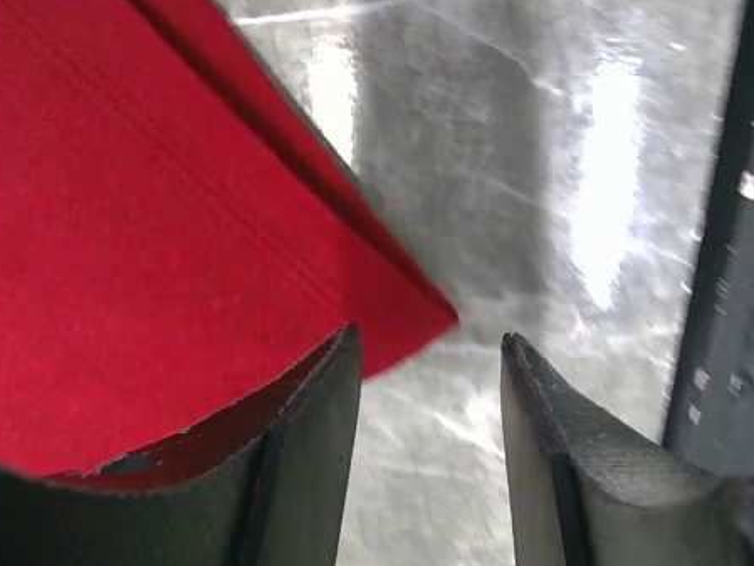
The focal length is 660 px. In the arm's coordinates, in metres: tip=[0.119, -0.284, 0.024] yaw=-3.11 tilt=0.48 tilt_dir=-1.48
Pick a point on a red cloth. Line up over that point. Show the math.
Red cloth: pixel (146, 237)
Going straight down, the gripper lands at: (435, 313)
Offset right in the image ≈ -0.069 m
Offset up in the image ≈ 0.019 m
Image right, in the arm's axes = (cos(yaw), sin(yaw)) = (cos(-3.11), sin(-3.11)) = (-1.000, -0.032)
Image up, in the arm's axes = (-sin(yaw), cos(yaw)) = (0.032, -1.000)
Move = offset right × image right + offset up × image up = -0.069 × (-1.000, -0.032) + 0.019 × (0.032, -1.000) = (0.070, -0.017) m
Goal = tip + move = (0.119, -0.284) + (0.070, -0.017) = (0.189, -0.301) m
Distance to move = √(0.070² + (-0.017)²) = 0.072 m
Lined up to begin with (within 0.02 m)? 0.072 ≥ 0.02, so no
